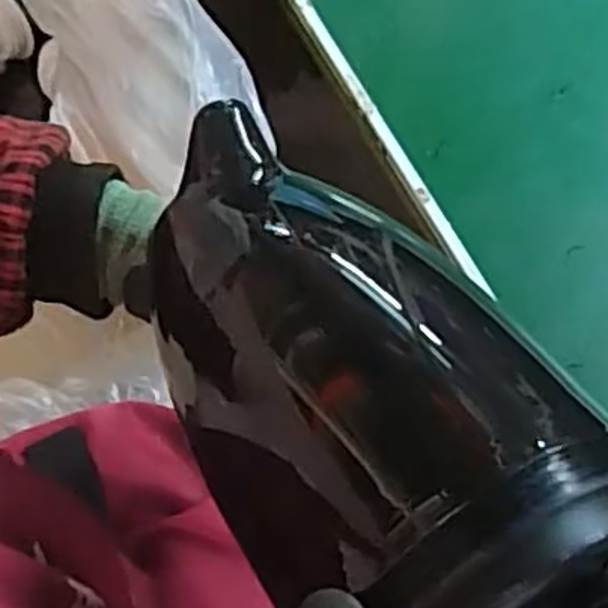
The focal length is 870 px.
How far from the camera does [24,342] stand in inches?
28.17

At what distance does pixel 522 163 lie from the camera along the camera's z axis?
26.67 inches

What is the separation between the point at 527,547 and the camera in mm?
219

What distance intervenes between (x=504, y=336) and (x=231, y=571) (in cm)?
27.0

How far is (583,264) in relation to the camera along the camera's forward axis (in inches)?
25.17

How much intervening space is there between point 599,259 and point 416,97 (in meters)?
0.20

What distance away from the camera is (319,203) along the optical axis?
342 mm

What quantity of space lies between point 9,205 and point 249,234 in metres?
0.10

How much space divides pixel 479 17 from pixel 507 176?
0.15 m

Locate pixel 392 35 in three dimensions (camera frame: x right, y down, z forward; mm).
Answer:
(75, -215, 734)

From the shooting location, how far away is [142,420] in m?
0.57

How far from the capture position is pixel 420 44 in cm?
72.6

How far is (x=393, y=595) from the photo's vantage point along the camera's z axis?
22.7 centimetres

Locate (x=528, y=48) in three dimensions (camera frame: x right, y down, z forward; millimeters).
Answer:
(183, -204, 711)

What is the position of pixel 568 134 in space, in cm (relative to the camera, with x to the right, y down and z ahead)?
(20.8, -13.2, 68.0)

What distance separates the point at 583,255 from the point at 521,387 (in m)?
0.39

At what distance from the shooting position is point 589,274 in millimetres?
635

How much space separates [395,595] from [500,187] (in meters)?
0.49
